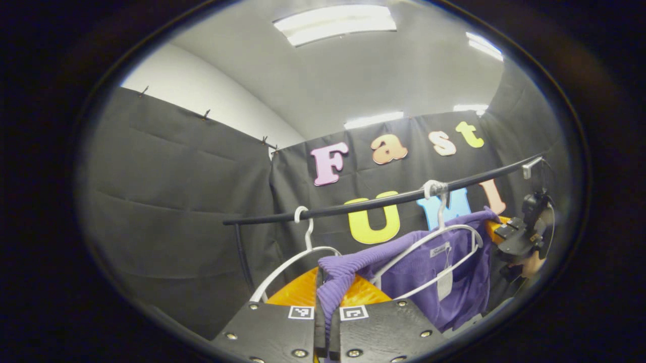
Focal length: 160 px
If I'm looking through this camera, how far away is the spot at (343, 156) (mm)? 1138
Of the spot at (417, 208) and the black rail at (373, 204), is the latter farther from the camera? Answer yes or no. No
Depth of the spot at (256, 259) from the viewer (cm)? 88.4
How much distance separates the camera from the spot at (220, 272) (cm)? 62.7
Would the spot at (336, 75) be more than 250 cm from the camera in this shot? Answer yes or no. No
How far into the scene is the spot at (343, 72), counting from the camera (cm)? 166.1
